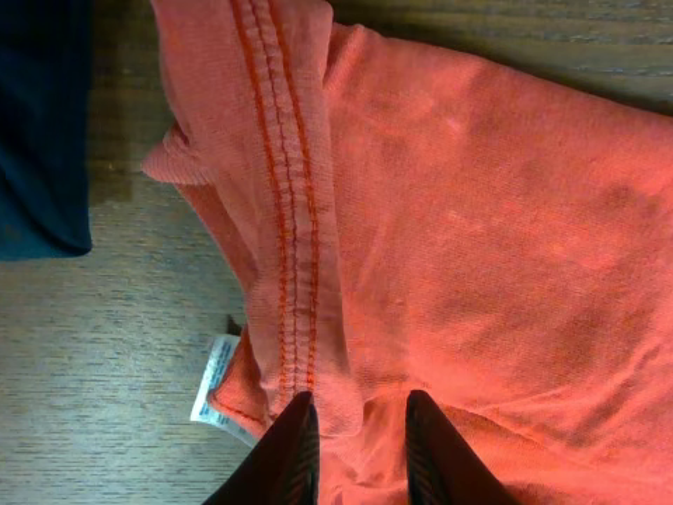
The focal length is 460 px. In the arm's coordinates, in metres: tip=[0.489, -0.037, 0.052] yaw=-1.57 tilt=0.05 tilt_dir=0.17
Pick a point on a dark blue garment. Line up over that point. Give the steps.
Dark blue garment: at (2, 48)
Spot straight below the gripper: (364, 296)
Gap right in the image: about -0.075 m
Gap up in the image: about 0.070 m
Image right, in the arm's axes = (cos(yaw), sin(yaw)) = (cos(-1.57), sin(-1.57)) = (0.001, -1.000)
Image up, in the arm's axes = (-sin(yaw), cos(yaw)) = (1.000, 0.001)
Move = gap right * image right + gap up * image up = -0.075 * (0.001, -1.000) + 0.070 * (1.000, 0.001) = (0.070, 0.075) m
Goal = tip + move = (0.489, -0.037) + (0.070, 0.075) = (0.559, 0.038) m
Length of the move = sqrt(0.070^2 + 0.075^2) = 0.103 m
Lined up before moving (within 0.02 m)? 0.103 >= 0.02, so no
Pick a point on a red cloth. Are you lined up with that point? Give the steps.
Red cloth: at (512, 246)
Spot straight below the gripper: (364, 296)
Gap right in the image: about 0.044 m
Gap up in the image: about 0.016 m
Image right, in the arm's axes = (cos(yaw), sin(yaw)) = (cos(-1.57), sin(-1.57)) = (0.001, -1.000)
Image up, in the arm's axes = (-sin(yaw), cos(yaw)) = (1.000, 0.001)
Move = gap right * image right + gap up * image up = 0.044 * (0.001, -1.000) + 0.016 * (1.000, 0.001) = (0.016, -0.044) m
Goal = tip + move = (0.489, -0.037) + (0.016, -0.044) = (0.505, -0.081) m
Length of the move = sqrt(0.016^2 + (-0.044)^2) = 0.047 m
Lined up (within 0.02 m)? 0.047 >= 0.02, so no
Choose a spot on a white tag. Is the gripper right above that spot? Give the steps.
White tag: at (226, 345)
Spot straight below the gripper: (364, 296)
Gap right in the image: about -0.048 m
Gap up in the image: about -0.024 m
Image right, in the arm's axes = (cos(yaw), sin(yaw)) = (cos(-1.57), sin(-1.57)) = (0.001, -1.000)
Image up, in the arm's axes = (-sin(yaw), cos(yaw)) = (1.000, 0.001)
Move = gap right * image right + gap up * image up = -0.048 * (0.001, -1.000) + (-0.024) * (1.000, 0.001) = (-0.024, 0.048) m
Goal = tip + move = (0.489, -0.037) + (-0.024, 0.048) = (0.465, 0.011) m
Length of the move = sqrt((-0.024)^2 + 0.048^2) = 0.054 m
Lined up (within 0.02 m)? 0.054 >= 0.02, so no
